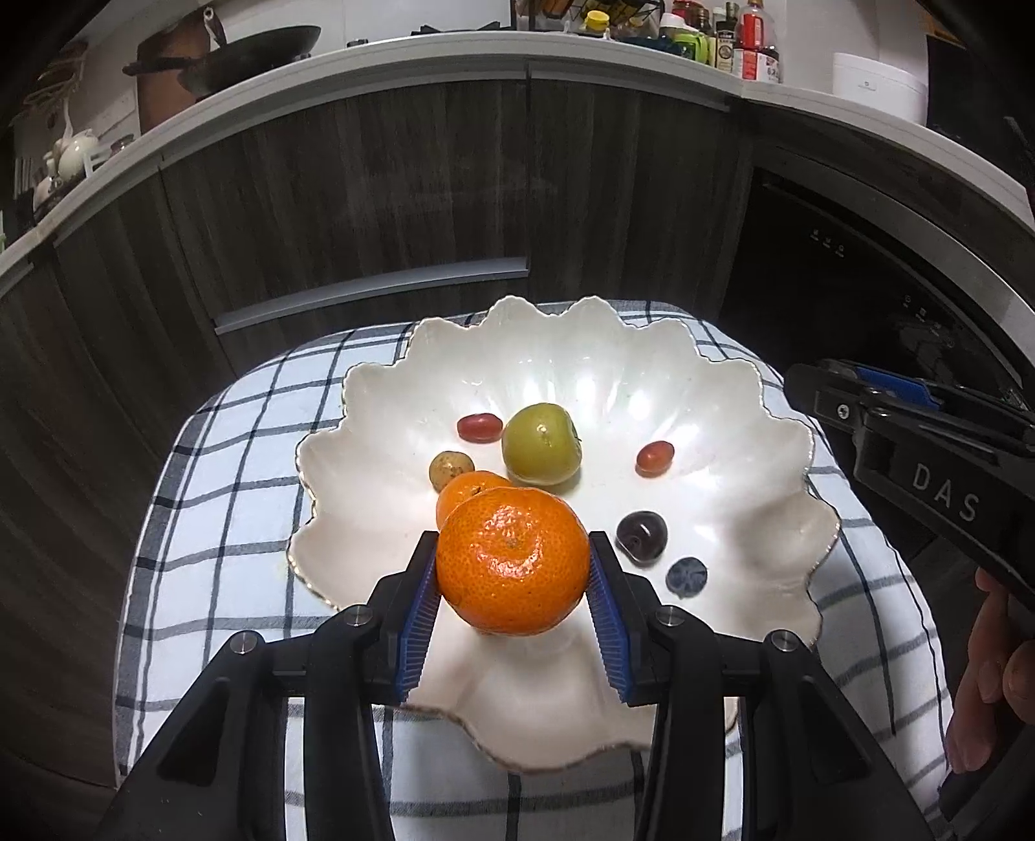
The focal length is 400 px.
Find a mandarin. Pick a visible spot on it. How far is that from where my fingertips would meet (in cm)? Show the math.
Where the fingertips would meet: at (512, 543), depth ≈ 13.1 cm
Mandarin: at (513, 559), depth ≈ 9.5 cm
Ahead = object depth - fingertip depth = 9.5 - 13.1 = -3.6 cm
Right of the fingertips ≈ 0.1 cm
Down from the fingertips ≈ -0.5 cm
Distance = √(ahead² + right² + down²) = √((-3.6)² + 0.1² + (-0.5)²) = 3.6 cm
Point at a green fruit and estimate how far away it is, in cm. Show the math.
Position in the image: (541, 442)
Edge pixels: (527, 407), (553, 486)
Span in pixels = √((553 - 527)² + (486 - 407)²) = 83 px
True span ≈ 4.8 cm
Distance = focal length × true span / span in pixels = 400 × 4.8 / 83 = 23.1 cm
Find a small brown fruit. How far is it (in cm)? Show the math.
Position in the image: (450, 468)
Edge pixels: (429, 479), (466, 455)
Span in pixels = √((466 - 429)² + (479 - 455)²) = 44 px
True span ≈ 2.6 cm
Distance = focal length × true span / span in pixels = 400 × 2.6 / 44 = 23.6 cm
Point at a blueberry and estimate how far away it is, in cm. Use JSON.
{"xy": [686, 576], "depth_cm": 18.6}
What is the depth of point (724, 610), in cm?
17.2
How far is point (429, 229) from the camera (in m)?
0.549
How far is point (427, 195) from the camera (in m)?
0.505
